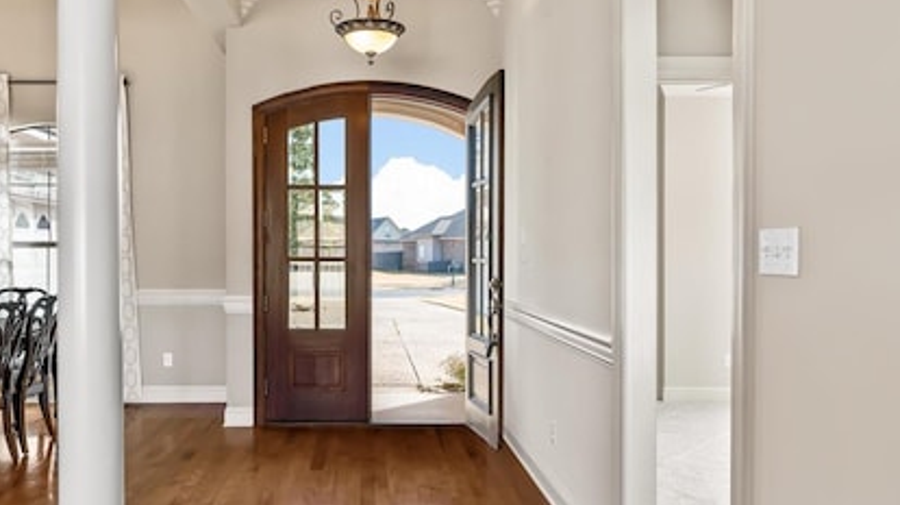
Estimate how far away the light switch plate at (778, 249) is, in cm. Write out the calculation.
Edges: (779, 227), (779, 277)
True span ≈ 11.0 cm
Span in the image = 277 - 227 = 50 px
Focal length ≈ 810 px
Depth = focal length × true span / span in the image = 810 × 11.0 / 50 = 178.2 cm
